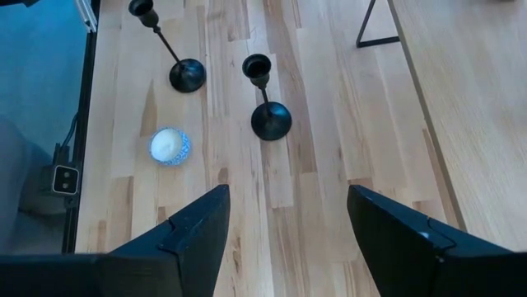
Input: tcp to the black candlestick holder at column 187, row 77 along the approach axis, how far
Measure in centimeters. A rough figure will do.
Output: 40 cm.
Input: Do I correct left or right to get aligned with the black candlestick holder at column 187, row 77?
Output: Left.
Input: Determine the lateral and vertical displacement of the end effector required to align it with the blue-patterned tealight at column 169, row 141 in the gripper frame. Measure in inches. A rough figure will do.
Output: Left by 7 in, down by 3 in.
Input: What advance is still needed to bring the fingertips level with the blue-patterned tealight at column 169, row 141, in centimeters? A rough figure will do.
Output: 32 cm.
